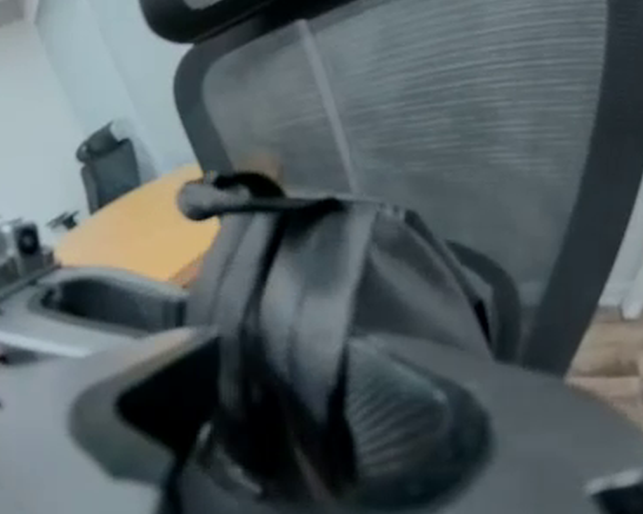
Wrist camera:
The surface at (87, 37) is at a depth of 28.4 inches.
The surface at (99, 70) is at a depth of 33.9 inches.
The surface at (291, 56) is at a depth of 8.6 inches.
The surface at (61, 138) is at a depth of 51.2 inches.
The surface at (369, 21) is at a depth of 6.8 inches.
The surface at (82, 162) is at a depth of 56.8 inches.
